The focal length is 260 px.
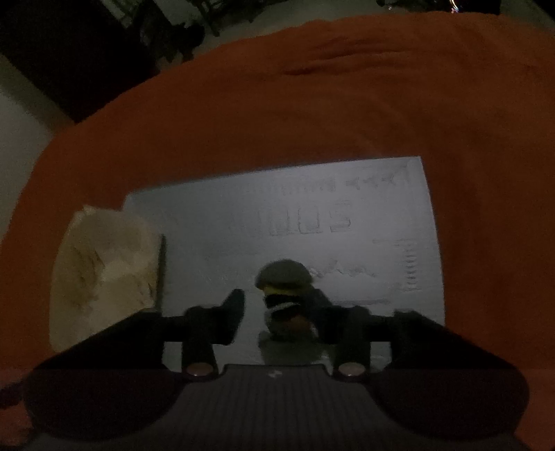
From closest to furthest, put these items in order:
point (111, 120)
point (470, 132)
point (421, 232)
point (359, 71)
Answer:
point (421, 232), point (470, 132), point (359, 71), point (111, 120)

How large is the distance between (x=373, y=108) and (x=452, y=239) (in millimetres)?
193

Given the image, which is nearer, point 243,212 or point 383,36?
point 243,212

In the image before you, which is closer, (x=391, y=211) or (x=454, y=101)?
(x=391, y=211)

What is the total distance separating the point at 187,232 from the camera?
0.261 metres

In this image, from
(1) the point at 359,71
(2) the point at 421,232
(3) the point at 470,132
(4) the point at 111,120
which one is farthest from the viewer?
(4) the point at 111,120

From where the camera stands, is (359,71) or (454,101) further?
(359,71)

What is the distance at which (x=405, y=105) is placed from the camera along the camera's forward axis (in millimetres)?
279

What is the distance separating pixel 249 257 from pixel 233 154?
172 millimetres

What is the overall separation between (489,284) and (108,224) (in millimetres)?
399

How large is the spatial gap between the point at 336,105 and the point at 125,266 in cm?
32.9

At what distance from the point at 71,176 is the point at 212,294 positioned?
1.995ft

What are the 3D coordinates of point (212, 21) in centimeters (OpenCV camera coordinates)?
(-63.4, -196.8, 173.6)

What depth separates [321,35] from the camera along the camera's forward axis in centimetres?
39.4

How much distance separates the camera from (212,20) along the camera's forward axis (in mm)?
1732

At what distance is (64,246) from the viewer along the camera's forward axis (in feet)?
0.703

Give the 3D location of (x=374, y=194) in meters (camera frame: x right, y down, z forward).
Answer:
(0.081, -0.035, 0.215)

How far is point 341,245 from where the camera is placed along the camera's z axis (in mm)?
207

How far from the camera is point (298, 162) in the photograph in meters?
0.297

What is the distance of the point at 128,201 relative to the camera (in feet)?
1.018

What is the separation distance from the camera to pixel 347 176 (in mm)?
228

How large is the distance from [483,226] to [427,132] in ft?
0.421

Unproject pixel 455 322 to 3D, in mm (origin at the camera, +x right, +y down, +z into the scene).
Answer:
(154, 78, 183)
